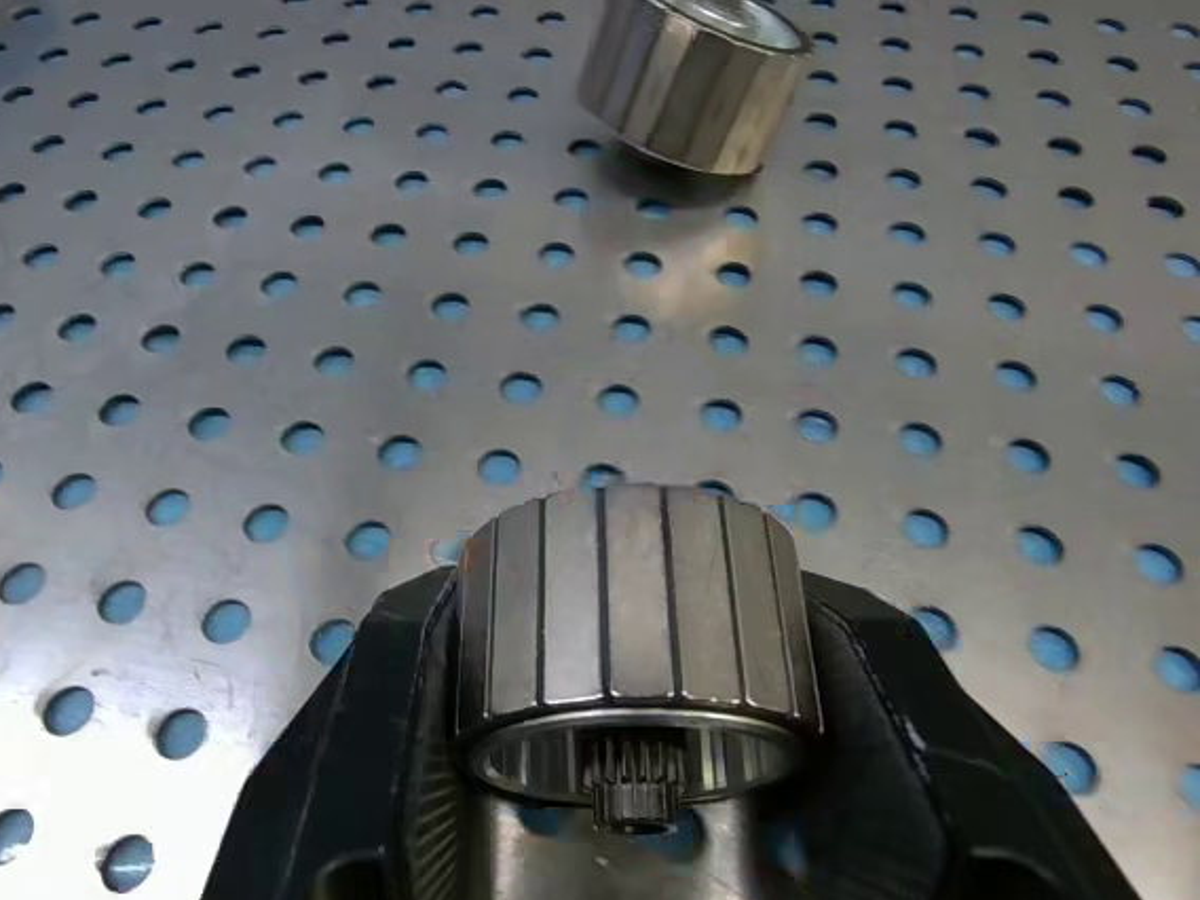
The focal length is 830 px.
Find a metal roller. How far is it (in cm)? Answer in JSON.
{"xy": [639, 675], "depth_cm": 7.2}
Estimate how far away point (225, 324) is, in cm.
14.0
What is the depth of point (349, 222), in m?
0.154
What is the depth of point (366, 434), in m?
0.127
